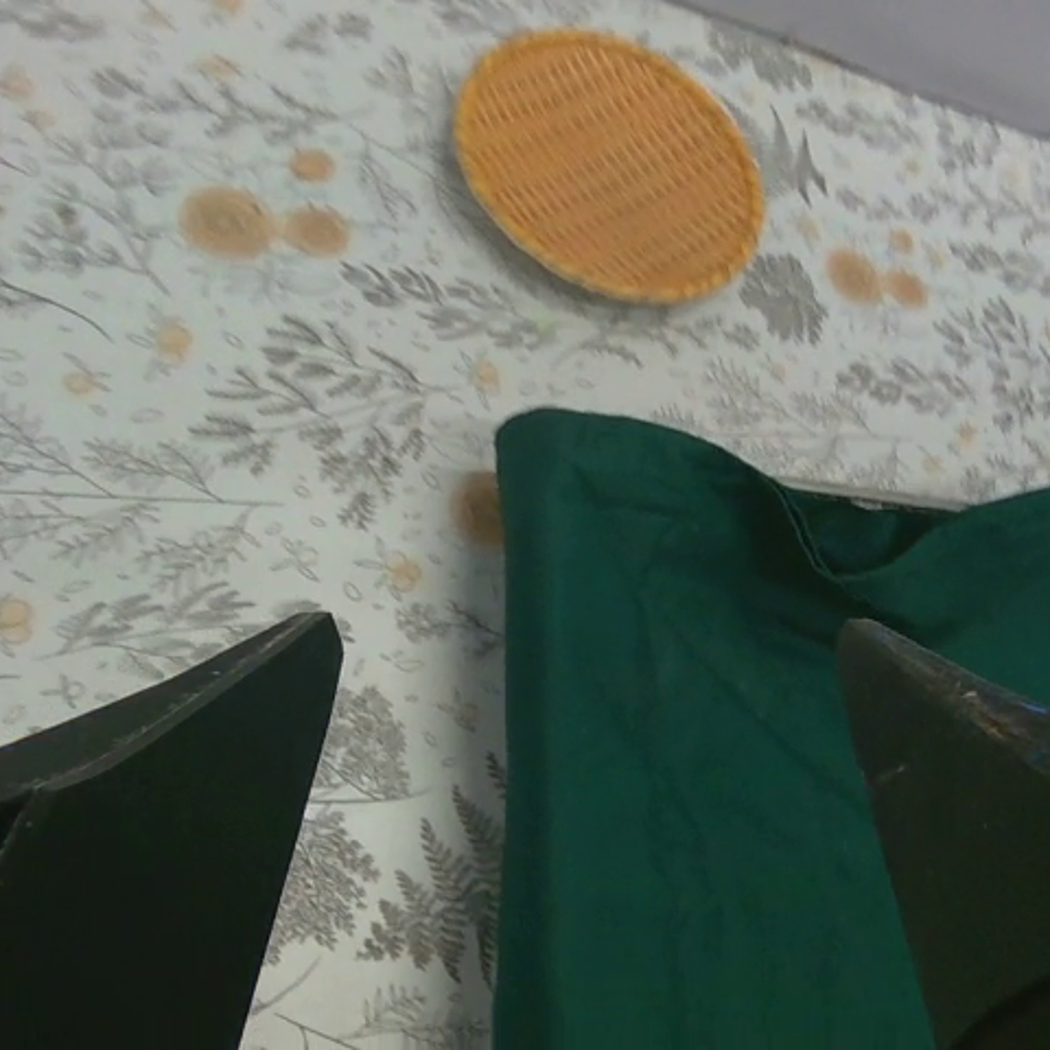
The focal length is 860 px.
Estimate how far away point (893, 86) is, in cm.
61.9
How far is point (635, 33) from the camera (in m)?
0.533
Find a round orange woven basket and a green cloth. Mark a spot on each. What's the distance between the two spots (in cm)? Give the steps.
Round orange woven basket: at (602, 158), depth ~ 47.6 cm
Green cloth: at (701, 902), depth ~ 30.7 cm
Gap in the image plane ~ 34.3 cm
Depth gap = 47.6 - 30.7 = 16.9 cm
Distance = sqrt(gap in the image plane**2 + depth gap**2) = sqrt(34.3**2 + 16.9**2) = 38.2 cm
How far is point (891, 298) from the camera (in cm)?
53.4
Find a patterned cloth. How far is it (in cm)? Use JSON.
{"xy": [228, 329], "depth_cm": 37.7}
